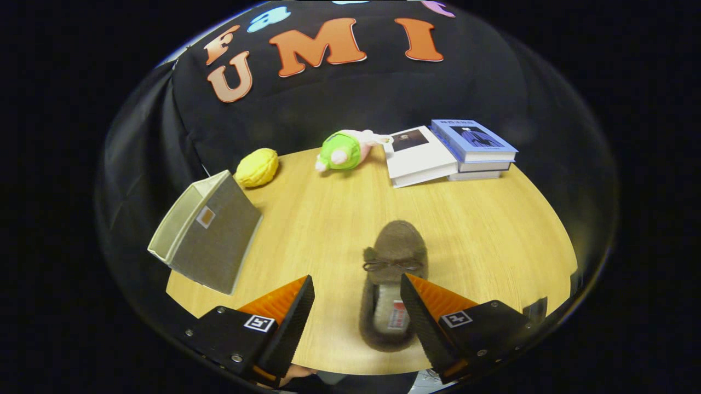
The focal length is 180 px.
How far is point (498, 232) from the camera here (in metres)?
0.267

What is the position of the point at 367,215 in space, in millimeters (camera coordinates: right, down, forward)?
(24, 28, 374)

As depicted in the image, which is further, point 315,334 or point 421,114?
point 421,114

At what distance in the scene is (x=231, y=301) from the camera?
26.3 centimetres

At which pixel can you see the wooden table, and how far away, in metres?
[493, 229], 0.275 metres

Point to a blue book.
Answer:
(474,139)

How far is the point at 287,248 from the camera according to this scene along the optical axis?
1.144ft

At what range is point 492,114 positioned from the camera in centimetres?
50.7

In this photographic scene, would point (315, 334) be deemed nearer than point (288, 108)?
Yes

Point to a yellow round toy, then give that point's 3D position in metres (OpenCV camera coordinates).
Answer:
(257, 167), at (-0.317, -0.135, 0.510)

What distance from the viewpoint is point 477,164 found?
1.096 feet

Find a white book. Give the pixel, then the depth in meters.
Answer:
[419, 159], 0.398 meters

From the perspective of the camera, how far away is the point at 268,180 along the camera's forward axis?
0.555 meters

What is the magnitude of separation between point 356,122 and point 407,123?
20.4 centimetres

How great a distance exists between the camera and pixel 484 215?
30.6 cm

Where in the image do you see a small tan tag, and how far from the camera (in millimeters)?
[205,216], 241 millimeters

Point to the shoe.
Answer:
(392,279)

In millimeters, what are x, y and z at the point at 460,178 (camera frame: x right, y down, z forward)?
(261, -74, 388)

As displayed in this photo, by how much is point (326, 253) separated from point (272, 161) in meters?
0.418

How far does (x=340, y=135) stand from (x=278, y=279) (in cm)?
41.2

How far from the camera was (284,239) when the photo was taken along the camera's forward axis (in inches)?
14.49

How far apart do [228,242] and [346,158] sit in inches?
13.65

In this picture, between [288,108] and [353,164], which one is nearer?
[353,164]
